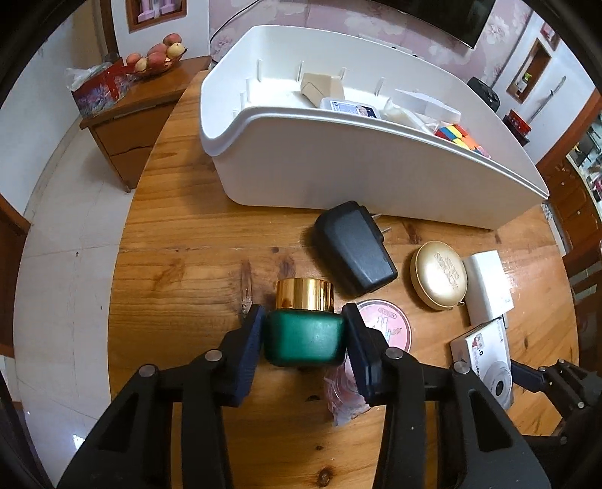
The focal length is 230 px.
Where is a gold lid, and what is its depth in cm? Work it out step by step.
Pixel: (305, 295)
Opposite edges: (275, 292), (333, 295)
Size in the image = sqrt((333 - 275)^2 + (295 - 292)^2) = 58 px
Physical size: about 2.9 cm
Depth = focal length * physical size / size in the image = 230 * 2.9 / 58 = 11.5 cm
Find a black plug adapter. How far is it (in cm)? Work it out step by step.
Pixel: (354, 248)
Opposite edges: (331, 208), (373, 291)
Size in the image = sqrt((373 - 331)^2 + (291 - 208)^2) = 93 px
Physical size: about 5.6 cm
Depth = focal length * physical size / size in the image = 230 * 5.6 / 93 = 13.8 cm
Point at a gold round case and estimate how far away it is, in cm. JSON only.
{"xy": [440, 275], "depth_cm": 14.1}
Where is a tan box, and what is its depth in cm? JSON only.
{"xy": [320, 88], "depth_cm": 20.3}
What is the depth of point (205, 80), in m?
0.089
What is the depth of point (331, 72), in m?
0.241
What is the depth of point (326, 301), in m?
0.109
